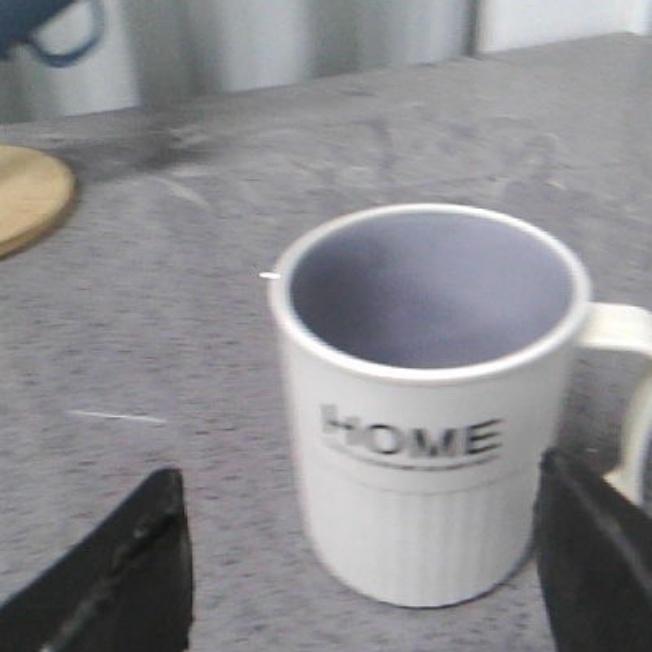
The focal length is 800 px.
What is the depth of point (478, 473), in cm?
20.7
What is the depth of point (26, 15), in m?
0.38
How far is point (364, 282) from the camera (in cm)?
25.3
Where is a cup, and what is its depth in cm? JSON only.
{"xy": [434, 321], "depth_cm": 26.5}
